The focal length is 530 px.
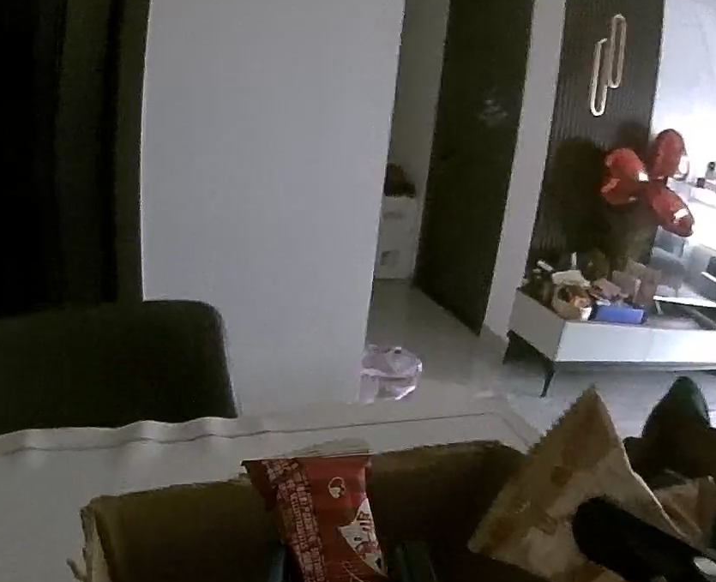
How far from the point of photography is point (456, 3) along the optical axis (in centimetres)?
301.0

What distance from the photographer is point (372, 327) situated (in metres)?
2.806

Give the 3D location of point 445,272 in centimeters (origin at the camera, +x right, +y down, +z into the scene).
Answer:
(53.5, -12.6, 324.3)

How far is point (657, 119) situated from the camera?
2.405 metres

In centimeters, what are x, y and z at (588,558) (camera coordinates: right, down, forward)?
(6.7, 7.2, 12.6)

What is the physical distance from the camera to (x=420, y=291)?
11.427 ft

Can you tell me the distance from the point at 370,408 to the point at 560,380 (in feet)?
6.744

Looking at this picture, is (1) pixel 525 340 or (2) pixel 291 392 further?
(1) pixel 525 340

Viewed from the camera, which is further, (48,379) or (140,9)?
(140,9)

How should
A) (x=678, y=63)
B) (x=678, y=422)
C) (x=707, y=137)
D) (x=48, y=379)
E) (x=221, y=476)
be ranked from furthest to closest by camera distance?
(x=707, y=137)
(x=678, y=63)
(x=678, y=422)
(x=48, y=379)
(x=221, y=476)

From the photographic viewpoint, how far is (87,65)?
1103 millimetres

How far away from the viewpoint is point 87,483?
1.354ft

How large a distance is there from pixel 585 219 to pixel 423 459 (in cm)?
251.0

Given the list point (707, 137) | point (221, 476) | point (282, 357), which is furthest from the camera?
point (707, 137)

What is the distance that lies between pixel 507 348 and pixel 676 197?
1181mm

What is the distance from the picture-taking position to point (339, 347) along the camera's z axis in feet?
4.751

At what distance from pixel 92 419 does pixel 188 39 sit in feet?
2.936

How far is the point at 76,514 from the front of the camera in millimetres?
372

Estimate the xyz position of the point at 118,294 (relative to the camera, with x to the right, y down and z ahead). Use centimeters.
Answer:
(-57.3, -1.4, 119.0)

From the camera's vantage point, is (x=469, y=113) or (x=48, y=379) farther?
(x=469, y=113)

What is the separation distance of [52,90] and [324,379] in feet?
3.600

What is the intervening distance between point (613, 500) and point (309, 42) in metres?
1.225

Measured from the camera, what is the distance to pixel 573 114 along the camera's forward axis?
226.6 centimetres
